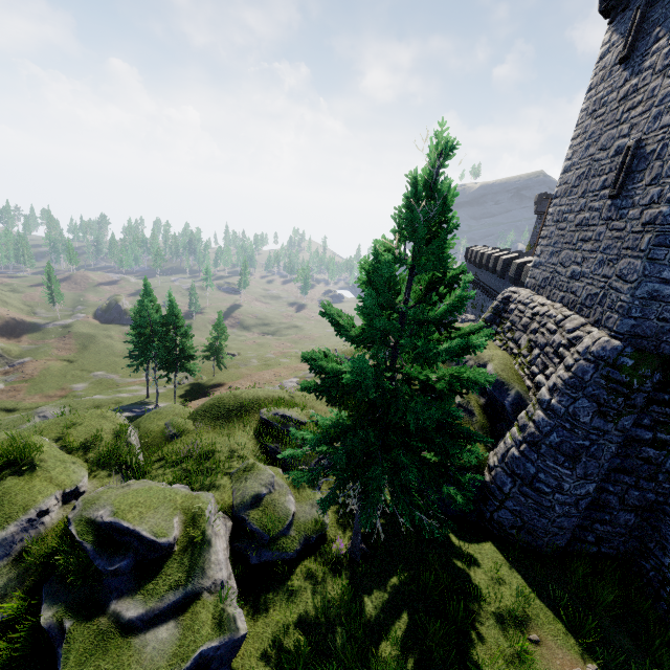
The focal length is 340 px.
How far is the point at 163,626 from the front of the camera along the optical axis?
7895 millimetres

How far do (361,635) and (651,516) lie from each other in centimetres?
1140

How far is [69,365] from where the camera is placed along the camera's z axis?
58938mm

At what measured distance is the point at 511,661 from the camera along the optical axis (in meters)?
8.55

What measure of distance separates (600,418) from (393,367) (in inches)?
311

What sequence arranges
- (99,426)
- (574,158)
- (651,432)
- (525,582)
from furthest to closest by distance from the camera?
(574,158), (99,426), (651,432), (525,582)

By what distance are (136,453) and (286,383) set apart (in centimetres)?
3081

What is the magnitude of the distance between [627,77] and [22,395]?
69.5 meters

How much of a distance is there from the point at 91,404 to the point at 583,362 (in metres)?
50.8

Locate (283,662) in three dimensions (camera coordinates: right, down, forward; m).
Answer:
(-1.27, 8.00, 8.20)

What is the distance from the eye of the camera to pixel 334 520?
1309 centimetres

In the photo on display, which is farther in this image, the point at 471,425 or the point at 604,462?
the point at 471,425

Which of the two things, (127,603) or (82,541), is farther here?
(82,541)

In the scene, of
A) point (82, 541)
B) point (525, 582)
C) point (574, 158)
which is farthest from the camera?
point (574, 158)

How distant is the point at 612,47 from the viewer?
15.2m

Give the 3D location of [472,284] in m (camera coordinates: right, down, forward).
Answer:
(17.90, -6.60, 43.56)

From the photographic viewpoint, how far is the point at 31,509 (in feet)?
31.8

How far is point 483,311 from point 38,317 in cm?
9342

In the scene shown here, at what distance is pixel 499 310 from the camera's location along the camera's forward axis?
798 inches

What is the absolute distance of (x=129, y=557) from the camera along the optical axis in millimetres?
8727

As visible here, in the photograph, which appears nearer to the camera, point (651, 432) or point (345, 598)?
point (345, 598)

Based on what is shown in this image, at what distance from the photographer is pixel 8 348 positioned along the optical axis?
202 ft

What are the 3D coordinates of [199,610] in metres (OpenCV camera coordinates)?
(-3.35, 6.83, 8.29)
